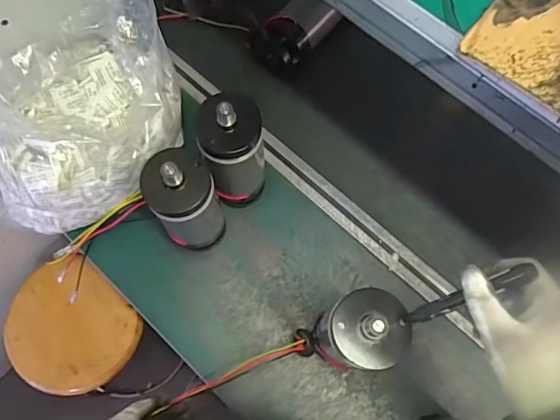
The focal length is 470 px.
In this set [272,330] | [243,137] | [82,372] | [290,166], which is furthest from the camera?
[82,372]

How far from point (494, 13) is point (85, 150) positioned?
52.0 cm

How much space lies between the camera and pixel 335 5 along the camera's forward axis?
43.6 cm

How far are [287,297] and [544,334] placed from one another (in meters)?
0.386

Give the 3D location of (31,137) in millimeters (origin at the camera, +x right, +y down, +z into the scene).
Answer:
(-331, -96, 615)

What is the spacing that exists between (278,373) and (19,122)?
49.2 centimetres

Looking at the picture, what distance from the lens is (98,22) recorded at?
2.155 feet

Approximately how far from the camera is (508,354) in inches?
14.44

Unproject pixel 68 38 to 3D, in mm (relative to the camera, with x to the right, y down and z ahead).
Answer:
(-302, -246, 661)

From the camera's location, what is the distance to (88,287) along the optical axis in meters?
0.927

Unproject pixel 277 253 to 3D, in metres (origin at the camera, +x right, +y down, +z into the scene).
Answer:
(-0.004, 0.067, 0.722)

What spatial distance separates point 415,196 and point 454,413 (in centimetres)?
31.6

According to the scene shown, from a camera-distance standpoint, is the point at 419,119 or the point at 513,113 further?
the point at 419,119

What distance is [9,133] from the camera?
600 millimetres

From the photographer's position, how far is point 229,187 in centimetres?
68.0

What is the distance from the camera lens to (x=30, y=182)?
1.988 feet

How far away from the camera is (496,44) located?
35.5 centimetres

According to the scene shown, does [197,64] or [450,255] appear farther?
[197,64]

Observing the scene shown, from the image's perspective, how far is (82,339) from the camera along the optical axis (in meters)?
0.945

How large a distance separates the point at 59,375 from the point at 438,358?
2.521 ft

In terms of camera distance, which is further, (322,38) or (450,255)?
(322,38)

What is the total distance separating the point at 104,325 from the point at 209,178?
1.875ft

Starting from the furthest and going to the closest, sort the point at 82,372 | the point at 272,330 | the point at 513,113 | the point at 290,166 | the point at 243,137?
1. the point at 82,372
2. the point at 290,166
3. the point at 272,330
4. the point at 243,137
5. the point at 513,113
